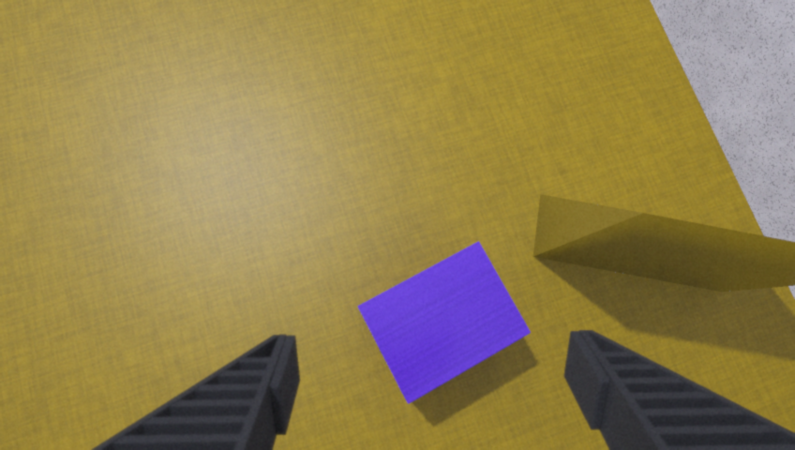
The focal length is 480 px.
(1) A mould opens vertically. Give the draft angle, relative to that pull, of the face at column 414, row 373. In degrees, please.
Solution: 90
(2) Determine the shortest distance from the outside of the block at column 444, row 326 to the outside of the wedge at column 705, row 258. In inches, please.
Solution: 1.8
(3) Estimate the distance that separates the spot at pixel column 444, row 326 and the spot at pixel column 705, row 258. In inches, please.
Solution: 5.8
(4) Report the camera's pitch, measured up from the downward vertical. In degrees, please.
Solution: 12
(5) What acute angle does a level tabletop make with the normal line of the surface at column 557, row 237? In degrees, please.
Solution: 0
